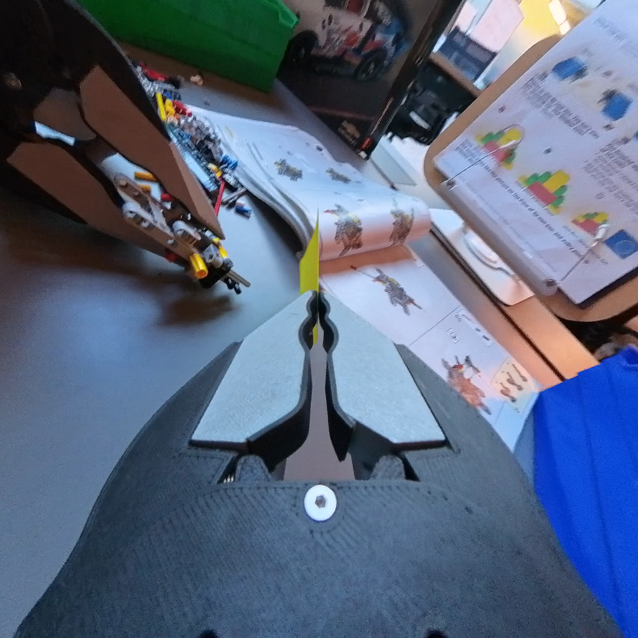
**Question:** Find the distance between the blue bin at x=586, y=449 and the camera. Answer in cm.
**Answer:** Maybe 22.3 cm.

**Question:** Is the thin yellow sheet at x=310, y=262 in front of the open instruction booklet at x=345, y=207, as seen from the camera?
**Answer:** Yes

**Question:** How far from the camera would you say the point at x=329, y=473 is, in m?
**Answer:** Approximately 0.172 m.

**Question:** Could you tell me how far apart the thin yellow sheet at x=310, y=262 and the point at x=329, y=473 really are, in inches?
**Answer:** That's roughly 5.3 in.

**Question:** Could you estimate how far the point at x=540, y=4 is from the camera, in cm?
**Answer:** Approximately 325.4 cm.

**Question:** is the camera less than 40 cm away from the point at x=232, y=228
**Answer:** Yes

